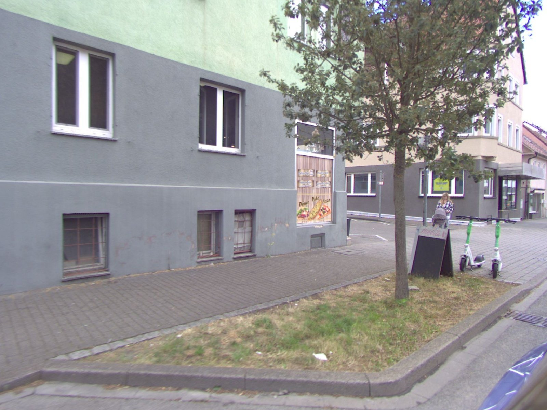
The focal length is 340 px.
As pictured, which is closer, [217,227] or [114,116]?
[114,116]

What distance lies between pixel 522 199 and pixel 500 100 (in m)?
25.9

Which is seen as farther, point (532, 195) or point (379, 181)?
point (532, 195)

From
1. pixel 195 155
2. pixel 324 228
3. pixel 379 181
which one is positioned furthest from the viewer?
pixel 379 181

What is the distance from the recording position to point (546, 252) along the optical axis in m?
10.6

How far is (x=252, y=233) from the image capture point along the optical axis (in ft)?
26.3

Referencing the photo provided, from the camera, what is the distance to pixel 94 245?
5758 millimetres

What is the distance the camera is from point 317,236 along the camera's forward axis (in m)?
9.66

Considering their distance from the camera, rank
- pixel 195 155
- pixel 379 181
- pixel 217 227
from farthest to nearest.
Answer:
pixel 379 181 → pixel 217 227 → pixel 195 155

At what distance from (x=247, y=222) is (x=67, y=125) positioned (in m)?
4.14

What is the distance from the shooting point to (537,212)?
29.6 m

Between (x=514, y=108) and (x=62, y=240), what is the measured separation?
27499mm

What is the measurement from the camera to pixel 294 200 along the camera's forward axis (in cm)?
881

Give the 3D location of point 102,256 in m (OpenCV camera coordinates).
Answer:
(-3.03, 0.89, 5.81)

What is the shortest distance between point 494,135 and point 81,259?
2142 centimetres

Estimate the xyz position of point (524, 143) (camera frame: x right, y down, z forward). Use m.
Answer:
(19.97, -4.72, 28.68)

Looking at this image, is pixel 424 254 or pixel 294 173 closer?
pixel 424 254

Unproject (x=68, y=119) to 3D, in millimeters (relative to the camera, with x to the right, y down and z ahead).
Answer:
(-3355, -1354, 5305)

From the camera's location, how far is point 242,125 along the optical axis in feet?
25.8

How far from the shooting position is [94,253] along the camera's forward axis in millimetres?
5758

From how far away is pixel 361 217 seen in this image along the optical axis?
22.5 metres

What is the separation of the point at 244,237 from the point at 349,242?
4.09 metres

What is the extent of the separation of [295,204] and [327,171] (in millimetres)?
1757
